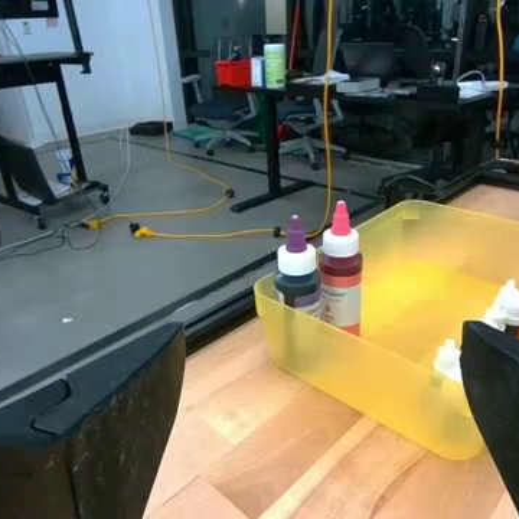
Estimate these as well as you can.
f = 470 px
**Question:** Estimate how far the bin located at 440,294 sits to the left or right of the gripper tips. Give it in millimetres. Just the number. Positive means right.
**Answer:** +145

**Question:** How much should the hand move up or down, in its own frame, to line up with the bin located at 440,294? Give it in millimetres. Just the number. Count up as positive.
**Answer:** -131

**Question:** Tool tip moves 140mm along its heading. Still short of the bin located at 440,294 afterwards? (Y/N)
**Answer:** Y

